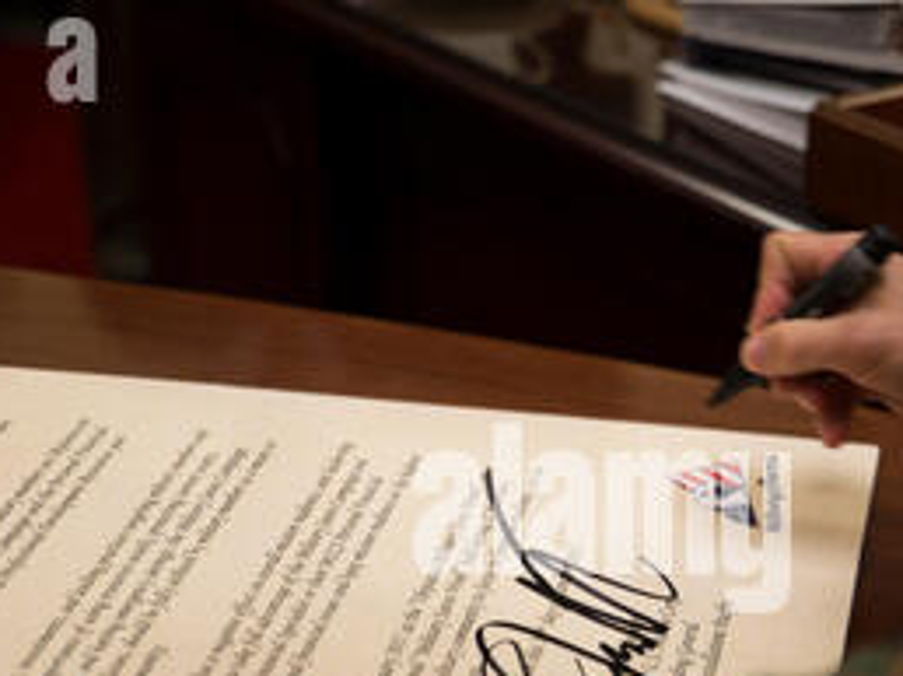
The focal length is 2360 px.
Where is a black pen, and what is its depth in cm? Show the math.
Pixel: (824, 299)
Edge pixels: (708, 404), (894, 236)
Size in pixels = sqrt((894 - 708)^2 + (404 - 236)^2) = 251 px
Real size: about 12.0 cm
Depth = focal length * real size / size in pixels = 2360 * 12.0 / 251 = 112.8 cm
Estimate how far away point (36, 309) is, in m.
1.253
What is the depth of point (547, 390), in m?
1.196
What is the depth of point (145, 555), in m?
1.050
